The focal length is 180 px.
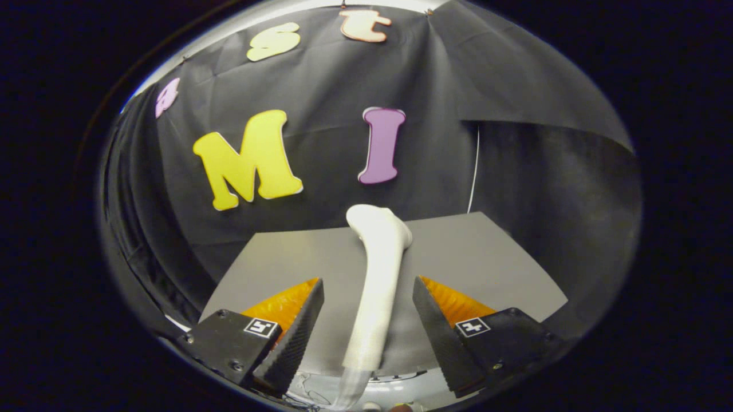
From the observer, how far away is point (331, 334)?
150 mm

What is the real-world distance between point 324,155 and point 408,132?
29.7cm

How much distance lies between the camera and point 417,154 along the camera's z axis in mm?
619

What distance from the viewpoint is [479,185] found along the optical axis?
592 mm

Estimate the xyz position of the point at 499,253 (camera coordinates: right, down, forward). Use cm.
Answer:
(21.3, 8.6, 24.5)

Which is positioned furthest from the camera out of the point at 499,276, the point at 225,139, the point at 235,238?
the point at 235,238

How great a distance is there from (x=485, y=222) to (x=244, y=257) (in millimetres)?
500

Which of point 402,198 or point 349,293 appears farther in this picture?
point 402,198

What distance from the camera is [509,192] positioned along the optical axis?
0.445 metres

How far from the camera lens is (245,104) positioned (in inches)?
14.58

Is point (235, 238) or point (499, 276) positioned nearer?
point (499, 276)

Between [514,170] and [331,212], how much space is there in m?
0.622

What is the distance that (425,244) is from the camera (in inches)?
11.79

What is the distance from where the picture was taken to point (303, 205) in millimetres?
596

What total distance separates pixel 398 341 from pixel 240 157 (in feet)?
2.067

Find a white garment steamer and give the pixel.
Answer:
(375,274)

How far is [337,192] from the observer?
2.008 feet

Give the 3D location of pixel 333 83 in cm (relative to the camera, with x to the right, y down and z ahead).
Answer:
(-11.6, -44.1, 42.4)

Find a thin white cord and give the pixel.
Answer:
(475,171)
